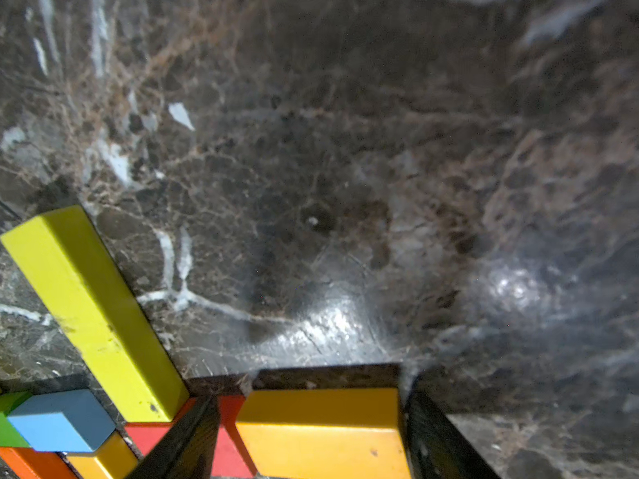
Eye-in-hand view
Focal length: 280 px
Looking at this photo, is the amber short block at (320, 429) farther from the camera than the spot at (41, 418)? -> no
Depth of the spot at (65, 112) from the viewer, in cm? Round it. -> approximately 9 cm
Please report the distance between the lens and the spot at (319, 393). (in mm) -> approximately 98 mm
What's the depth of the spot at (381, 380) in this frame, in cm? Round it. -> approximately 9 cm
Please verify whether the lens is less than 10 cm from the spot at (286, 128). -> yes
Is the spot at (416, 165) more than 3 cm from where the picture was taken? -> yes
